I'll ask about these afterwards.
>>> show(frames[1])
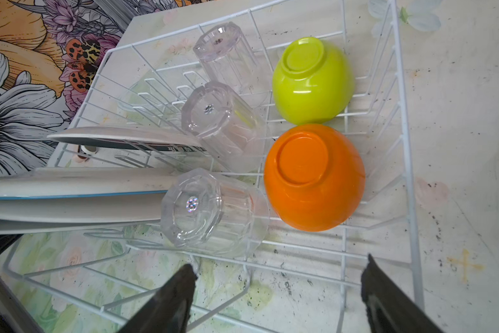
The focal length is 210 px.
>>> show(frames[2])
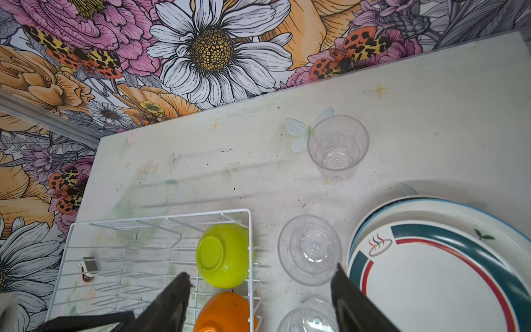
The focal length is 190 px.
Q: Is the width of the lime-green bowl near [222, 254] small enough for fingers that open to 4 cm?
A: No.
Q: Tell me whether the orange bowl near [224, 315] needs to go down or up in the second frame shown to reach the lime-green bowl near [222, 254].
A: up
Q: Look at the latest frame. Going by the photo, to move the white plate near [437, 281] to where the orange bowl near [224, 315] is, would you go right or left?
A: left
